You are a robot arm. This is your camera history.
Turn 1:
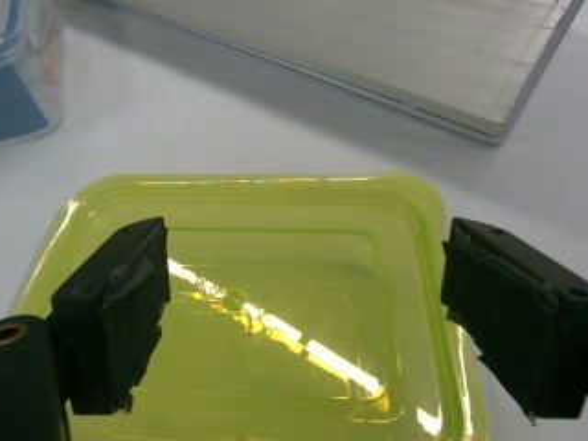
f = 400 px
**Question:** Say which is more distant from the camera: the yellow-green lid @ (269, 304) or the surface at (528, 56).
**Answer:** The surface at (528, 56).

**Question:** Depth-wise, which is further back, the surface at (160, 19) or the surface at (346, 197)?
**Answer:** The surface at (160, 19).

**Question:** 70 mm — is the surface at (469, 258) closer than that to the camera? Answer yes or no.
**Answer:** No.

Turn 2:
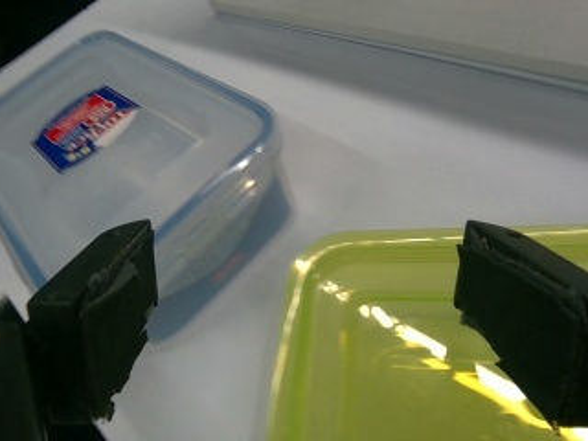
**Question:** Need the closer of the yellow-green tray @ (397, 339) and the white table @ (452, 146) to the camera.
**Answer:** The yellow-green tray.

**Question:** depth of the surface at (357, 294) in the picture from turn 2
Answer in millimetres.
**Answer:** 154 mm.

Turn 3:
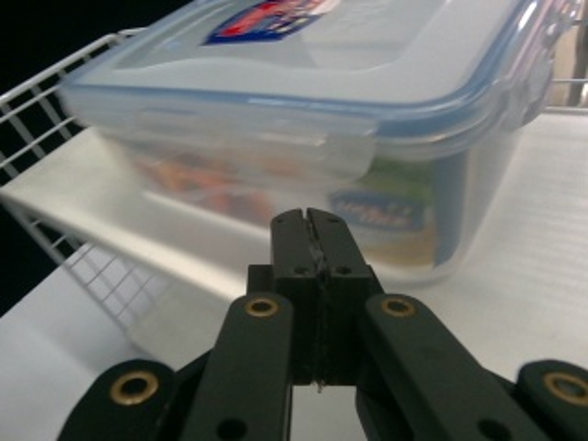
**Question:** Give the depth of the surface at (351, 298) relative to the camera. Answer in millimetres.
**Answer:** 81 mm.

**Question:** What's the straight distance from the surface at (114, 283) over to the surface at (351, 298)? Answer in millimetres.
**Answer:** 457 mm.

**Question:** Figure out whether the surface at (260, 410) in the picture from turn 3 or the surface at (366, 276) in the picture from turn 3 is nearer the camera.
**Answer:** The surface at (260, 410) in the picture from turn 3.

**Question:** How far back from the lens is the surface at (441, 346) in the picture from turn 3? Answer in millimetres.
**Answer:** 64 mm.

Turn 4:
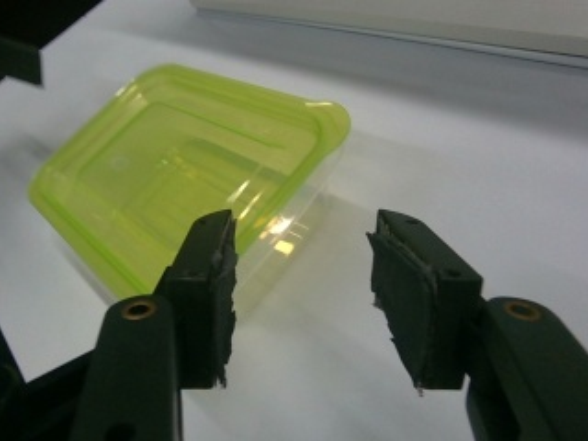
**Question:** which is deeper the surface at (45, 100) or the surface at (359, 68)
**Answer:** The surface at (45, 100).

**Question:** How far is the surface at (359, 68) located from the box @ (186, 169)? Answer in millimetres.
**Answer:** 125 mm.

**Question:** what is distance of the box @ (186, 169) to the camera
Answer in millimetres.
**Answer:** 234 mm.

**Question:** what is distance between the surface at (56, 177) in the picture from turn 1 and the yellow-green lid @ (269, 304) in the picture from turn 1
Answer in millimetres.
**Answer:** 158 mm.

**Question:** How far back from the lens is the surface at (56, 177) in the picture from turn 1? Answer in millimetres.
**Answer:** 238 mm.

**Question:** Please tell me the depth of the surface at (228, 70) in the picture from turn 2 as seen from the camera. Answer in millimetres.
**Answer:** 320 mm.

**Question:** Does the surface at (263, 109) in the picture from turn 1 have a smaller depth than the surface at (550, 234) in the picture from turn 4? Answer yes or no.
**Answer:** No.

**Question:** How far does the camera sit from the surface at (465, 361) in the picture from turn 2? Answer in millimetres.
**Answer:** 168 mm.

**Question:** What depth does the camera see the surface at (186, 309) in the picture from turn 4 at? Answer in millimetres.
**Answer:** 75 mm.

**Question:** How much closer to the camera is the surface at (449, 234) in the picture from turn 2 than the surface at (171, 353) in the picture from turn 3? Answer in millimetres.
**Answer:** 225 mm.

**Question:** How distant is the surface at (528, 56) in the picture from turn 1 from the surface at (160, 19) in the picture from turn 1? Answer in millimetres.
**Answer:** 284 mm.

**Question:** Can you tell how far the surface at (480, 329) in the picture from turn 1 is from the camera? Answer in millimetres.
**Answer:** 89 mm.

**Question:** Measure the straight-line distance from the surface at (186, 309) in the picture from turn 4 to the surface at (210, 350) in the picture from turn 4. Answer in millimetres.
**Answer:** 9 mm.

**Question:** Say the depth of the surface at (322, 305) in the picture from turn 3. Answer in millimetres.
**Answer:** 82 mm.

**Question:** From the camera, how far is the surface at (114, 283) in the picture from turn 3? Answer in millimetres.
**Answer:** 472 mm.

